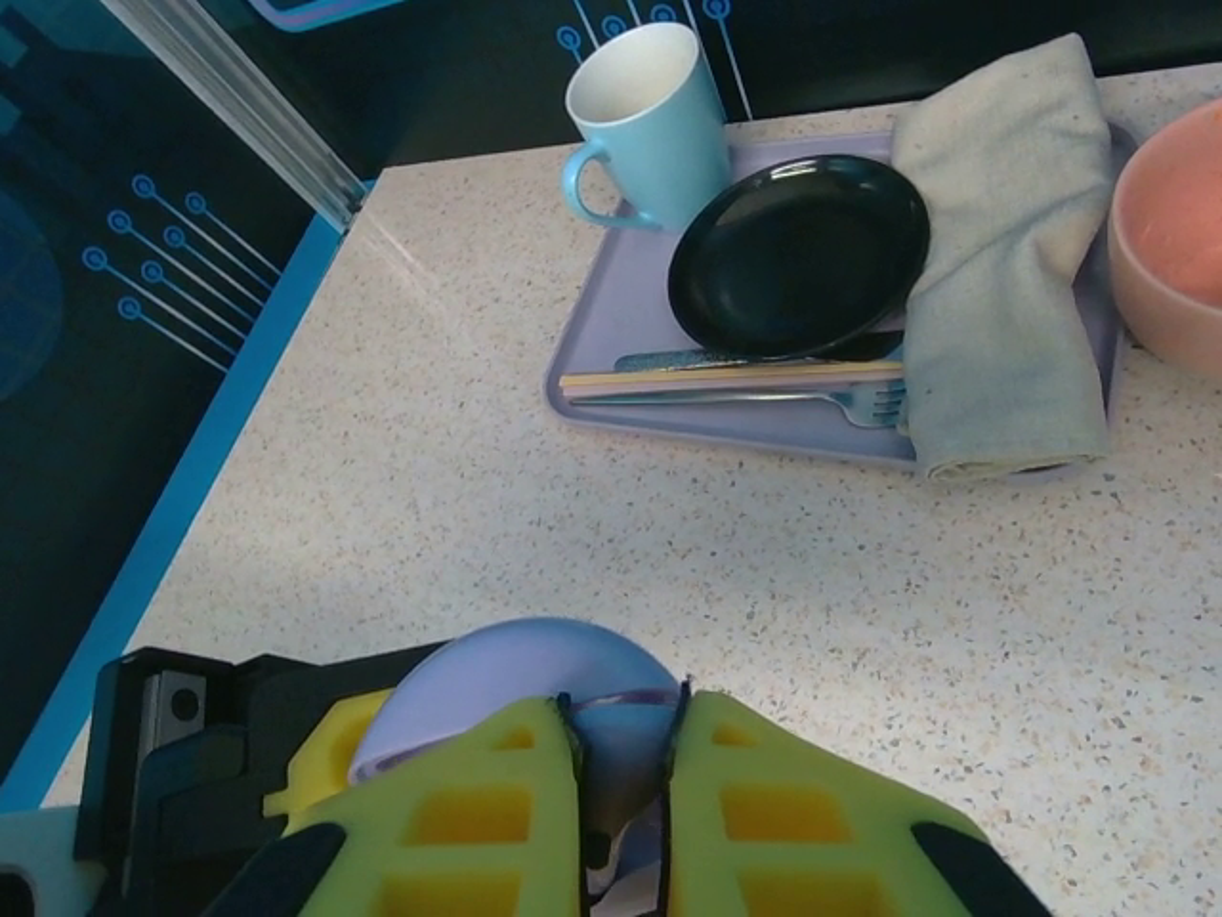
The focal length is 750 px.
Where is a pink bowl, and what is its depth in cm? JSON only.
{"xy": [1165, 224], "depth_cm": 32.8}
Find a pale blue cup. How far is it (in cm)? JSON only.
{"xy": [663, 109], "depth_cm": 41.1}
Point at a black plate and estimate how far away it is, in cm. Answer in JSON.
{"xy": [804, 253], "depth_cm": 43.7}
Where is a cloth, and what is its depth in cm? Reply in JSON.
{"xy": [1007, 151], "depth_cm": 38.6}
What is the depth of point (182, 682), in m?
0.14
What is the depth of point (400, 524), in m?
0.49
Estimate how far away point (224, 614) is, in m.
0.52
